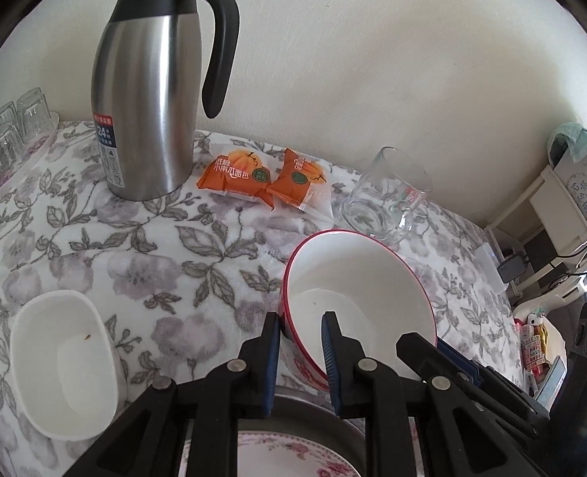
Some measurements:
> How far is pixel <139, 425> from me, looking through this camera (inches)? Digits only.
1.8
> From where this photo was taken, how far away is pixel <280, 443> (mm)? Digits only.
126
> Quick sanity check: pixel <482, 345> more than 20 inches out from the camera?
No
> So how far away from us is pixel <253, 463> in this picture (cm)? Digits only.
12.7
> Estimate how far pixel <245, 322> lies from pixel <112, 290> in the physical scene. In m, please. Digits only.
0.140
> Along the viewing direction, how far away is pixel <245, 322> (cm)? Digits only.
22.0
